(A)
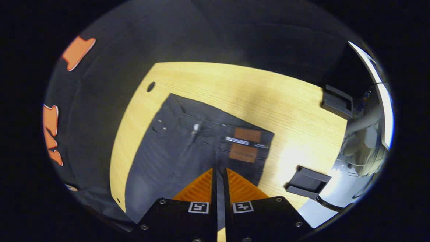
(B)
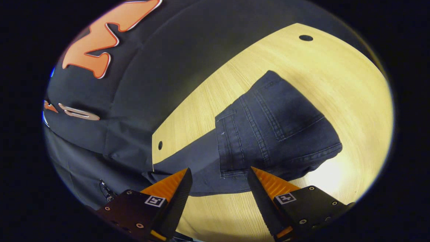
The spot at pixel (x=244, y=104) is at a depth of nine inches.
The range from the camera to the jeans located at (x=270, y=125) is seven inches.
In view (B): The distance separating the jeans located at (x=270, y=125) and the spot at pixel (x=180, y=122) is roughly fifteen inches.
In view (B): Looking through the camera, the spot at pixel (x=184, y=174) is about five inches away.
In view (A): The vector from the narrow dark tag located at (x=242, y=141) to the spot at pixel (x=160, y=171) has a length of nine inches.
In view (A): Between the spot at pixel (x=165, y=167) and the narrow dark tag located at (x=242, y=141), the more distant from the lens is the spot at pixel (x=165, y=167).
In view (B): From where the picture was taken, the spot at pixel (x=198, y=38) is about eleven inches away.
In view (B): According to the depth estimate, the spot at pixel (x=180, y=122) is nineteen inches from the camera.
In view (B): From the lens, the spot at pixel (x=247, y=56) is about fourteen inches away.
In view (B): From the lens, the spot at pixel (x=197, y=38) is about eleven inches away.
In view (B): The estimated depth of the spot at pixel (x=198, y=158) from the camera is thirteen inches.
